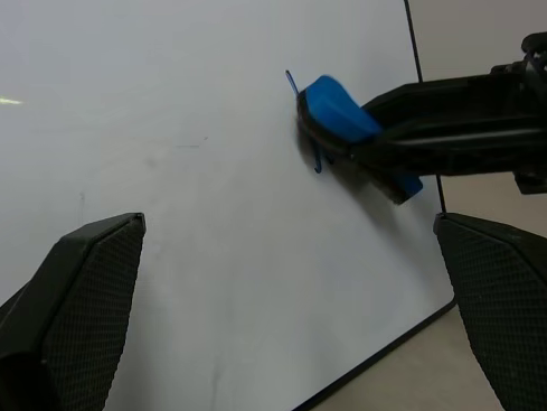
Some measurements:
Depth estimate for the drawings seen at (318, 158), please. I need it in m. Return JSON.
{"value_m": 0.216}
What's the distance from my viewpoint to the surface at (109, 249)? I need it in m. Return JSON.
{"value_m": 0.079}
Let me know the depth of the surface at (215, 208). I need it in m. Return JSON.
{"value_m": 0.169}
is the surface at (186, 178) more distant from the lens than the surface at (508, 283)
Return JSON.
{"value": true}
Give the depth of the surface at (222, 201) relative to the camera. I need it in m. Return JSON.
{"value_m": 0.171}
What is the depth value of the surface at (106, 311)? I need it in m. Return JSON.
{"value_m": 0.078}
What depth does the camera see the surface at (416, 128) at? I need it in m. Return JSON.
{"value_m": 0.190}
